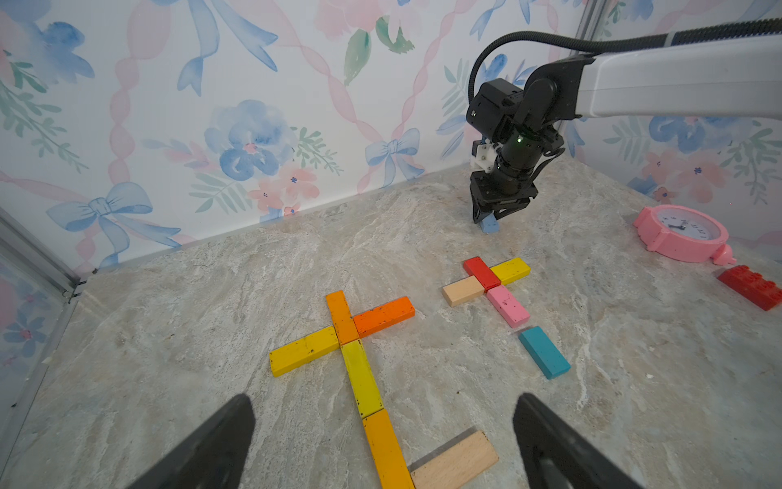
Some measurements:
1. Which way and how far, horizontally and vertically, to line the fingers up with the bare wood block @ (446, 472) (inches)? Leave out the unit. Count left and up as positive.
-2.4, -8.7
2. Please find the distance between the red block @ (476, 267) and the gripper's fingertips. Answer in inches. Leave out the unit.
15.6
3. left or right of the jaws: the teal building block @ (536, 342)
right
4. Is the pink block @ (511, 309) less than 7 inches from the gripper's fingertips? True or false?
false
5. How much further along its pointing direction must the tool tip go to reach the level of the teal building block @ (536, 342) (inches)? Leave out the unit.
8.3
